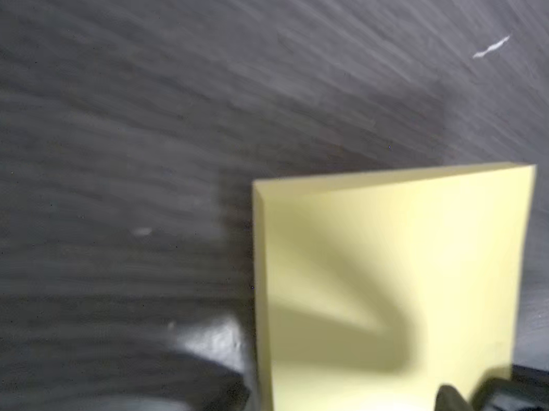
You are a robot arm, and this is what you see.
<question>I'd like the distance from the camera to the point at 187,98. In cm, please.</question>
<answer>I'd say 7.1 cm.</answer>
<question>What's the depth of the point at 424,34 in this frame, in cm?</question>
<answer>I'd say 9.6 cm.</answer>
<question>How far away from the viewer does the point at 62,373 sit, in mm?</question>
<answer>73 mm.</answer>
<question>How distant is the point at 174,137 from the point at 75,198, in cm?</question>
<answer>Somewhere around 1.9 cm.</answer>
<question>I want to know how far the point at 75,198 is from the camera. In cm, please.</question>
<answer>6.7 cm from the camera.</answer>
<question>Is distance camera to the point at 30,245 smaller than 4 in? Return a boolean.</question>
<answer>True</answer>
